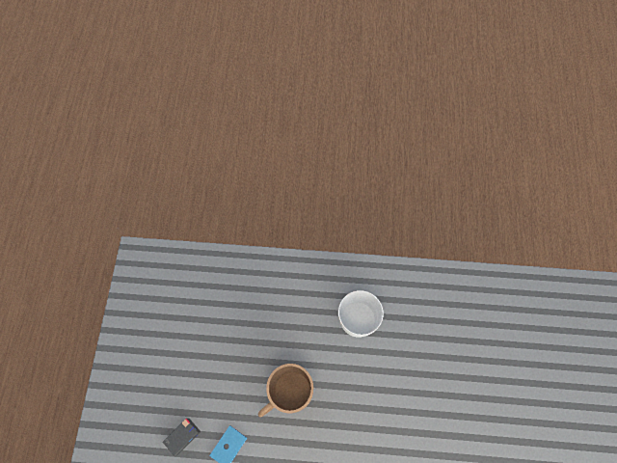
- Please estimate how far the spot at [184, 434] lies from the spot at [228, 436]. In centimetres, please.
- 8.9 cm
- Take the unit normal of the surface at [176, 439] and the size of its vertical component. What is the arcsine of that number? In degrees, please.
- 90 deg
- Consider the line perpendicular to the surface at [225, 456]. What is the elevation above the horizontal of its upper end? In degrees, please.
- 90 deg
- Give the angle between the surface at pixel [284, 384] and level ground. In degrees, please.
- 0 deg
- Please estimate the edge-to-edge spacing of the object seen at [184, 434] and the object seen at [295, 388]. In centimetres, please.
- 13.1 cm
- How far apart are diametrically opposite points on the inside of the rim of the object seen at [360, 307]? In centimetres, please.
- 8.9 cm
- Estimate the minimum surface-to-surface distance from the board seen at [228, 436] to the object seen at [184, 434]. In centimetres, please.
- 4.3 cm
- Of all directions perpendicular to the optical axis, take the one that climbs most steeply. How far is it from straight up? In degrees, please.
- 70 deg
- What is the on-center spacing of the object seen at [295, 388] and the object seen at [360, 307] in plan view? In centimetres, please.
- 20.8 cm
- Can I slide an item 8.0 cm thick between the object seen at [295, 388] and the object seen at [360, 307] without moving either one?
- yes
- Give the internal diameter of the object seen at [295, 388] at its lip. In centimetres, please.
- 8.1 cm
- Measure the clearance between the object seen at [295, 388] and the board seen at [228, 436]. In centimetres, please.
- 6.4 cm
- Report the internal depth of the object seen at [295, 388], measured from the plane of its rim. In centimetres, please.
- 11.2 cm
